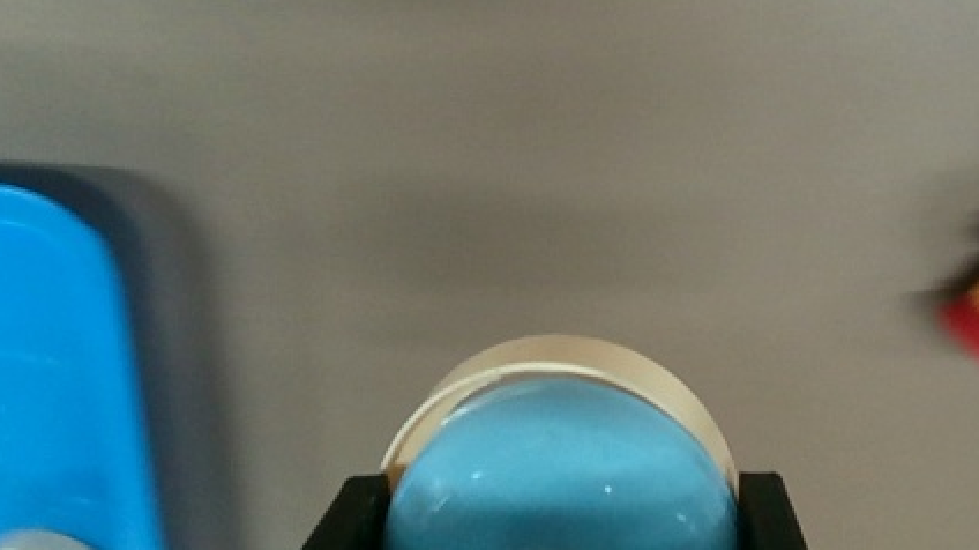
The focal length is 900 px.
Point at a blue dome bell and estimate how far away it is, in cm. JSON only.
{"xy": [557, 541], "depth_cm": 12.4}
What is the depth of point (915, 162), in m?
0.296
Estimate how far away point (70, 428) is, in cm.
35.9
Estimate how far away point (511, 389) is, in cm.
14.2
